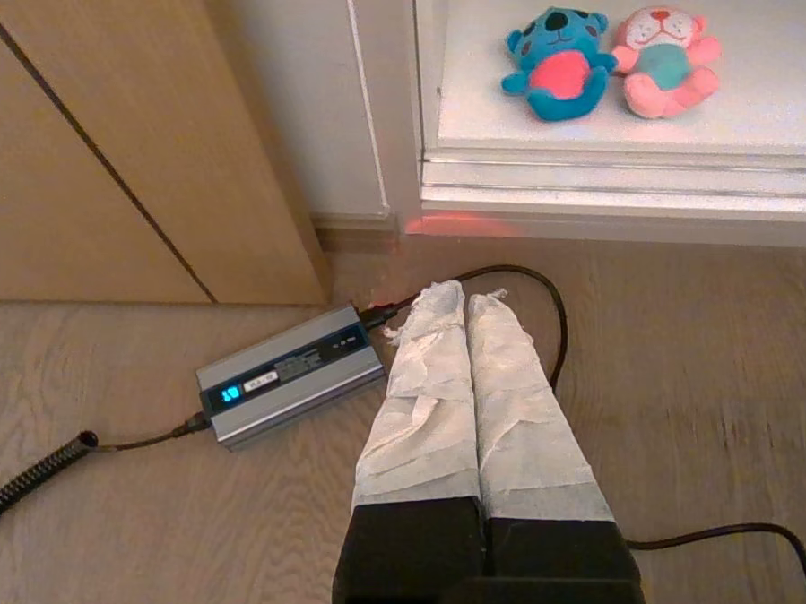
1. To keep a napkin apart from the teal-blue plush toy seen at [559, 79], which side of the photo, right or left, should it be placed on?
left
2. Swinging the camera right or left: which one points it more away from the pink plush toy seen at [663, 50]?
left
